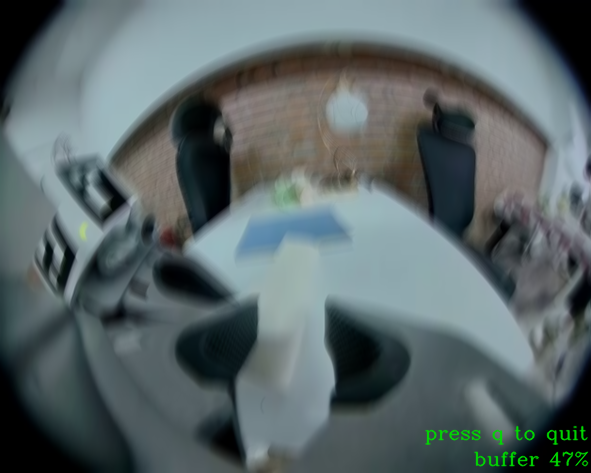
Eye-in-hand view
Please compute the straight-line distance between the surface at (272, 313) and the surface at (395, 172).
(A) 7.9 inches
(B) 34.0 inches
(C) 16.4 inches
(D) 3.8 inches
B
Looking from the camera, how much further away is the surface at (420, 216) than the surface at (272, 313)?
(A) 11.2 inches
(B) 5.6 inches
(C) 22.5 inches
B
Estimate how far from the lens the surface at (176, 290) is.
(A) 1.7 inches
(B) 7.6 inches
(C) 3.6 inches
C
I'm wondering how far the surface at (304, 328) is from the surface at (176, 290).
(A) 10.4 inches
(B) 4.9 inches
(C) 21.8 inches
B
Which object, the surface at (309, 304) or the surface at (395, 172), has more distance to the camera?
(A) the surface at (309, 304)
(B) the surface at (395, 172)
B
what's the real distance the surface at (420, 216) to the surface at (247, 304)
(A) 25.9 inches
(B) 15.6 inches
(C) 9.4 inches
B
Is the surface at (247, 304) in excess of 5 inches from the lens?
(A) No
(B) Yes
A
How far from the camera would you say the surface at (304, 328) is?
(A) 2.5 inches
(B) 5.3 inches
B
